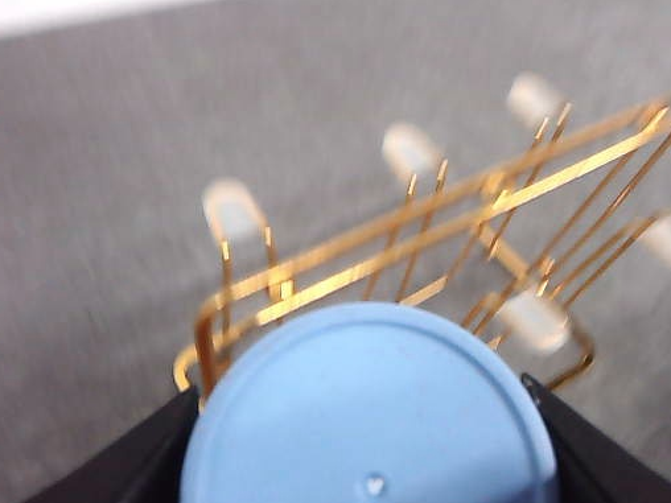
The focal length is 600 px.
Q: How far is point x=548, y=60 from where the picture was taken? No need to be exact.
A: Approx. 549 mm.
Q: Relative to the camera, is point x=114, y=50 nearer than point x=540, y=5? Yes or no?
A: Yes.
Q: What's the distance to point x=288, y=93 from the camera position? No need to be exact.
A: Approx. 483 mm.
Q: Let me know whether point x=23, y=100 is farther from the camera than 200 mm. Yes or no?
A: Yes.
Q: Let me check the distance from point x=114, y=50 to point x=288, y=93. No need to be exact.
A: Approx. 141 mm.
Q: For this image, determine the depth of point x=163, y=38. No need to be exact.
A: Approx. 502 mm.
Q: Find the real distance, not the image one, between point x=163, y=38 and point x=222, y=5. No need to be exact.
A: Approx. 68 mm.
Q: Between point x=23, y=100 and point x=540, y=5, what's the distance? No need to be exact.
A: Approx. 476 mm.
